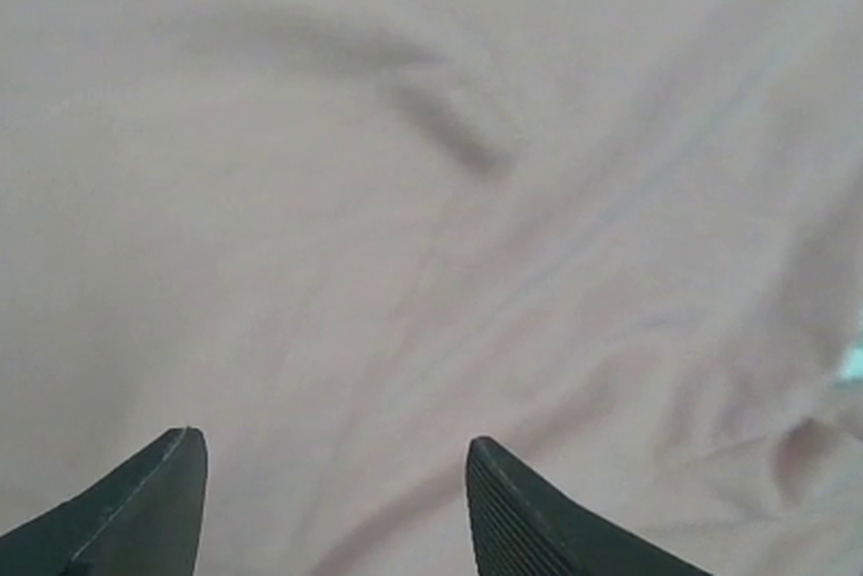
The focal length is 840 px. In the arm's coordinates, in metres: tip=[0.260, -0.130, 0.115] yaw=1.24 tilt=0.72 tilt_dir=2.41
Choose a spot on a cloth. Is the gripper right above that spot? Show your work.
Cloth: pixel (341, 148)
Where the gripper would land: (218, 334)
Offset right in the picture ~ 0.036 m
Offset up in the picture ~ 0.053 m
Picture right, in the arm's axes = (cos(yaw), sin(yaw)) = (cos(1.24), sin(1.24)) = (0.325, 0.946)
Picture up, in the arm's axes = (-sin(yaw), cos(yaw)) = (-0.946, 0.325)
Move = offset right * picture right + offset up * picture up = 0.036 * (0.325, 0.946) + 0.053 * (-0.946, 0.325) = (-0.038, 0.051) m
Goal = tip + move = (0.260, -0.130) + (-0.038, 0.051) = (0.222, -0.079) m
Distance to move = sqrt((-0.038)**2 + 0.051**2) = 0.064 m
Lined up (within 0.02 m)? 0.064 >= 0.02, so no
